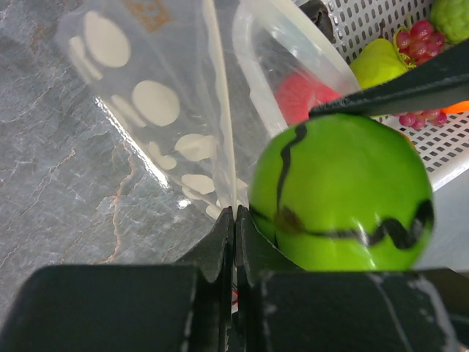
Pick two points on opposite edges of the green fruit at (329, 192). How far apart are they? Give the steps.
Physical size ≈ 7.5 cm
Edge pixels: (249, 192), (431, 192)
Size in the image = 431 - 249 = 182 px
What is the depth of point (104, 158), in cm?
31.0
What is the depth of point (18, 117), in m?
0.274
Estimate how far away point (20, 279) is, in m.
0.331
